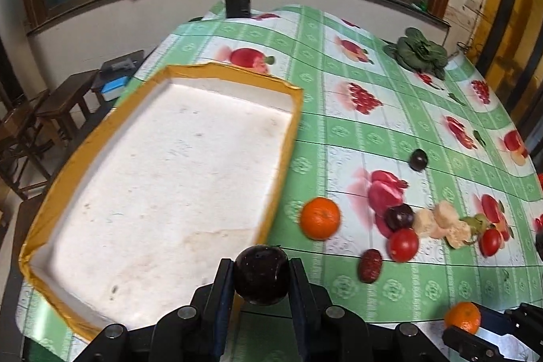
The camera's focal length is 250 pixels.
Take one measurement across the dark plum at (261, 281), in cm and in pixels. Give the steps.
Real size ~ 3.0 cm
Endpoints: (261, 244), (261, 305)
Size in the image = 305 - 244 = 61 px
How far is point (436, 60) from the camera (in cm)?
41.5
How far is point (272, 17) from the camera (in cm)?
38.9
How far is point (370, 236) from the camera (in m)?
0.21
